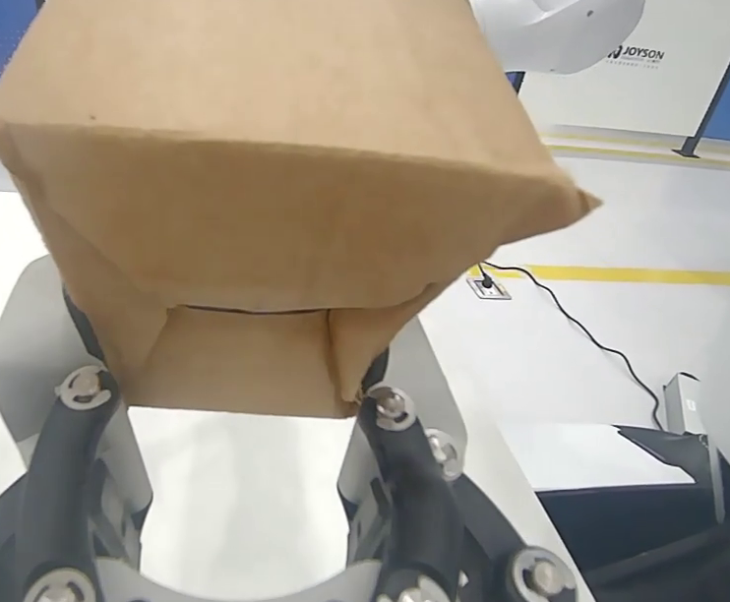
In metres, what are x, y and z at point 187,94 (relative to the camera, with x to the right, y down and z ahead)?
(-0.022, -0.027, 0.056)

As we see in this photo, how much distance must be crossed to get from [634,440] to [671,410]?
0.733 metres

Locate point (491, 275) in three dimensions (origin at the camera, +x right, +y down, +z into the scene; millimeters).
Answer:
(460, -94, 1925)

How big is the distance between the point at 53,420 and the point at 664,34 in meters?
4.208

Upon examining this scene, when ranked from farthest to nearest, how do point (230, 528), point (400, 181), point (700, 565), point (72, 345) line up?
point (700, 565) → point (230, 528) → point (72, 345) → point (400, 181)

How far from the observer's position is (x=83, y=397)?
3.08 inches

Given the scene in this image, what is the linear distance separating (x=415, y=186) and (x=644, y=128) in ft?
14.305

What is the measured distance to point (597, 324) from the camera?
70.99 inches

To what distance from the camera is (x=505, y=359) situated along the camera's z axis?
1.538 m

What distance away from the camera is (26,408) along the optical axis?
0.077 m

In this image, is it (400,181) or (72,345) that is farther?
(72,345)

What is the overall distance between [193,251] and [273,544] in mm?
280

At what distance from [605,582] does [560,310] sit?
4.054 ft

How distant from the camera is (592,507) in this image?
0.712 meters

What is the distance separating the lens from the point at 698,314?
6.502ft

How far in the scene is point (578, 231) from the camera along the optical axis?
2.415 meters

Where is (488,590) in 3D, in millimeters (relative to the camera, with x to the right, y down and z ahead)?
(20, 46, 81)

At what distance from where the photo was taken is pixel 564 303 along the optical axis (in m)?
1.867

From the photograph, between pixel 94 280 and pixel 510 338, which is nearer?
pixel 94 280

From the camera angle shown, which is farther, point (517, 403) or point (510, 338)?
point (510, 338)

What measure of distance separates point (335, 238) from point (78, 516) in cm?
5.6

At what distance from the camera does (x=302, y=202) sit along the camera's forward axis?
0.063 meters

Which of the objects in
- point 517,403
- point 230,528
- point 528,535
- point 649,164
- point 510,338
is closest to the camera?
point 230,528
